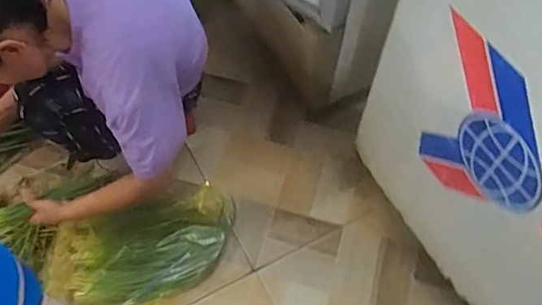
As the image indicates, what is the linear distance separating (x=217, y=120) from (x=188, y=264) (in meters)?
0.391

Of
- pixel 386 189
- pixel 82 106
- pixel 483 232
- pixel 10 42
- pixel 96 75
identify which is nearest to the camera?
pixel 10 42

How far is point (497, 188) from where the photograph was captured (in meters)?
0.907

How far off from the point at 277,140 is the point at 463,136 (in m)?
0.584

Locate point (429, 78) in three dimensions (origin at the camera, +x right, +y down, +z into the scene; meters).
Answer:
(0.331, -0.156, 1.151)

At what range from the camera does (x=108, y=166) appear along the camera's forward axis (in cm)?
134.6

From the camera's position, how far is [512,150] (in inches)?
32.72

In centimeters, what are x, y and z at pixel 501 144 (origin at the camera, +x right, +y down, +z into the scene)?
(34.7, -1.2, 84.0)

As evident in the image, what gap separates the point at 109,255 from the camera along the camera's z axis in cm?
120.6

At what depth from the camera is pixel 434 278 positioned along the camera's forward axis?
1252 mm

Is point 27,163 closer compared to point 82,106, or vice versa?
point 82,106

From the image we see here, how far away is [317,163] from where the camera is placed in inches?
55.02

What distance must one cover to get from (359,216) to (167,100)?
59.4 centimetres

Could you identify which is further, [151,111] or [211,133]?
[211,133]

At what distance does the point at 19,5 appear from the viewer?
86.2 centimetres

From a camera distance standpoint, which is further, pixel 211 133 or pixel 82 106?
pixel 211 133

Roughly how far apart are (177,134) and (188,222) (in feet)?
0.990

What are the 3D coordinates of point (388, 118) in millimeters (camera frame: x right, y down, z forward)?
(264, -77, 1236)

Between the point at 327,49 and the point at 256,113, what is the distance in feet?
0.849

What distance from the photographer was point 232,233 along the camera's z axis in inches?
50.37

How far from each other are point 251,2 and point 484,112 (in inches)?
27.33

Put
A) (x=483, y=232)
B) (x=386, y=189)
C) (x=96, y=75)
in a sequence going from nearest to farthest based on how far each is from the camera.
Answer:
(x=96, y=75)
(x=483, y=232)
(x=386, y=189)

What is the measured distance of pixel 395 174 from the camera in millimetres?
1289
